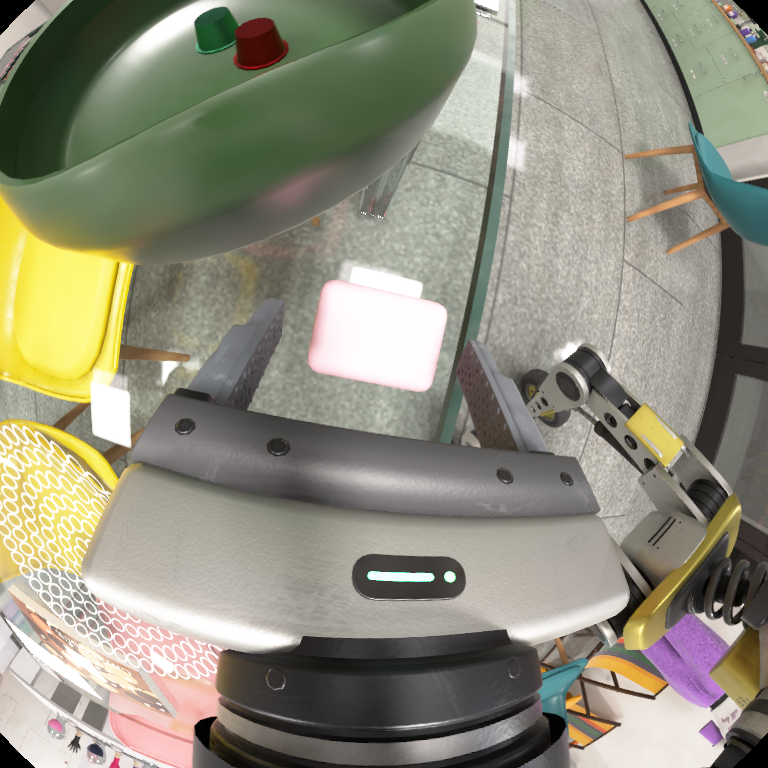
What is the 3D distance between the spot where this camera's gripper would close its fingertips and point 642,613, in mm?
489

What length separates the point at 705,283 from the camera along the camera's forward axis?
1105 mm

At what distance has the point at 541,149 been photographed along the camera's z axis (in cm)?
86.1

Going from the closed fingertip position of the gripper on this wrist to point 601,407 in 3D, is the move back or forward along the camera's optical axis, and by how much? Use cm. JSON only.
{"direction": "forward", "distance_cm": 34.9}

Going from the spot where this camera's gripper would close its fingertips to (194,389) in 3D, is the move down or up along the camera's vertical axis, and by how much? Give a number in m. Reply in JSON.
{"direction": "down", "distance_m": 0.025}

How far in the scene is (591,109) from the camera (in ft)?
2.746

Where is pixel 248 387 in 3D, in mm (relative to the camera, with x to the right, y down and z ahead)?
(-48, 1, 103)

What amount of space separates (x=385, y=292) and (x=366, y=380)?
1.76 inches

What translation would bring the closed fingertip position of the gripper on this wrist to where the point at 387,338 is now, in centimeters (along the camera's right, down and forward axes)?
(0.6, 0.1, -0.1)

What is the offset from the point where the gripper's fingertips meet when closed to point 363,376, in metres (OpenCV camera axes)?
(-0.006, 0.020, 0.002)

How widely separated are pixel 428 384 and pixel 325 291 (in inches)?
2.73

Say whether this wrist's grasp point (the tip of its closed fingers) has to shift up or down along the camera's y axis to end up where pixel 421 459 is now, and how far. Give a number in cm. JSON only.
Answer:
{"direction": "down", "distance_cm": 4.0}

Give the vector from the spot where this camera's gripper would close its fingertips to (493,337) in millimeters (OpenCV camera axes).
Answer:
(361, -128, 819)

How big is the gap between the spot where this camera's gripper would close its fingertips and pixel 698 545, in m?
0.523

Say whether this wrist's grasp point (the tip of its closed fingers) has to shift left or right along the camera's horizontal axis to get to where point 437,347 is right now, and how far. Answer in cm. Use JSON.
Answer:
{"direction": "right", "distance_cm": 3.1}

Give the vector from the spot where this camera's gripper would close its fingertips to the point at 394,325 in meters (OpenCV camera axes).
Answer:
(0.009, -0.005, -0.001)

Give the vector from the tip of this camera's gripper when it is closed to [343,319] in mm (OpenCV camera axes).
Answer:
(-15, -7, -5)

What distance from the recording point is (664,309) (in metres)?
1.071

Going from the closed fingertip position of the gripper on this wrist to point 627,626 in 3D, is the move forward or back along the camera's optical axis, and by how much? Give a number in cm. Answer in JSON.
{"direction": "forward", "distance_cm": 9.1}

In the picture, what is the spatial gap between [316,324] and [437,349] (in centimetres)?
6.2
